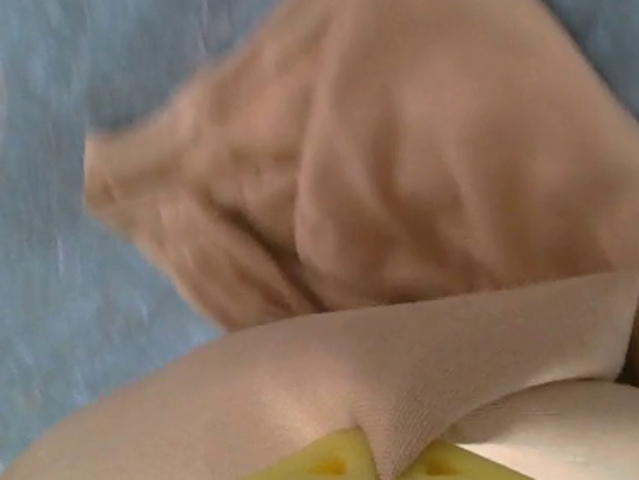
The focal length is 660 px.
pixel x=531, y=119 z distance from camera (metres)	0.17
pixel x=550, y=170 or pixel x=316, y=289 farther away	pixel x=316, y=289
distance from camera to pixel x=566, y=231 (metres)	0.18
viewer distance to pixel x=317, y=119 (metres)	0.20
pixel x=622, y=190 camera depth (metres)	0.17
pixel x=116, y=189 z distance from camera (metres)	0.28
